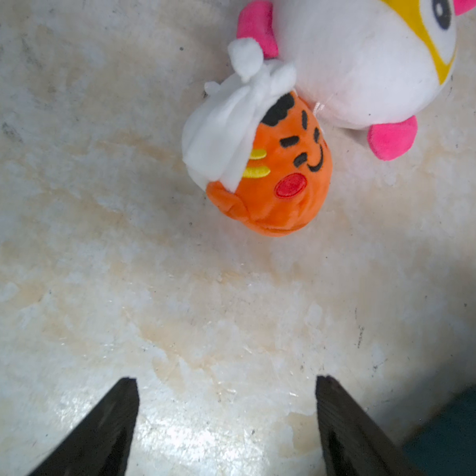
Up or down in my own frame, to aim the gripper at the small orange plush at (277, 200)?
Up
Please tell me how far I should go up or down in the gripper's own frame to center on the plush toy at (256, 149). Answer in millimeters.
Up by 65 mm
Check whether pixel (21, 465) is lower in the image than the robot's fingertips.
Yes
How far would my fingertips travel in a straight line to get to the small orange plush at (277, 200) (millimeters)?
Approximately 90 mm
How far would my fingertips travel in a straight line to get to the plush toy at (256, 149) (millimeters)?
Approximately 103 mm
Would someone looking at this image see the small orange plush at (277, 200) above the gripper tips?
Yes
